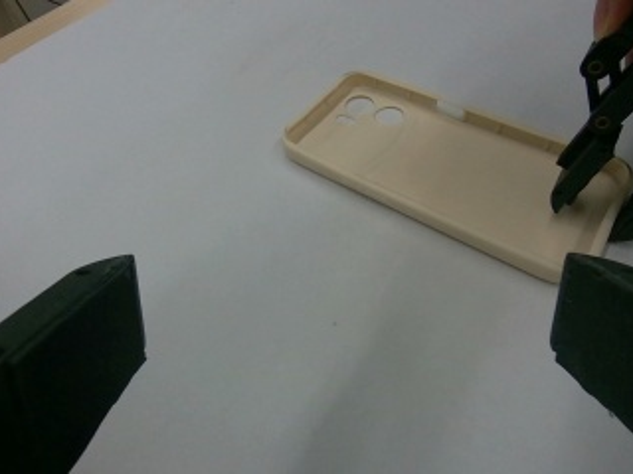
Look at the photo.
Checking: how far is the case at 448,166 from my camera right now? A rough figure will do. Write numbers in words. twenty-three centimetres
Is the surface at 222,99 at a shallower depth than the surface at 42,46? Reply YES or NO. YES
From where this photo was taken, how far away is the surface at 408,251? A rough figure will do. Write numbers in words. twenty centimetres
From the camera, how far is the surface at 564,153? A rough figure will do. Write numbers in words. nineteen centimetres
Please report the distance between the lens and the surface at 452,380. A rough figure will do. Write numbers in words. seventeen centimetres
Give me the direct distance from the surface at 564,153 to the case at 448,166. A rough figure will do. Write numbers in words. six centimetres
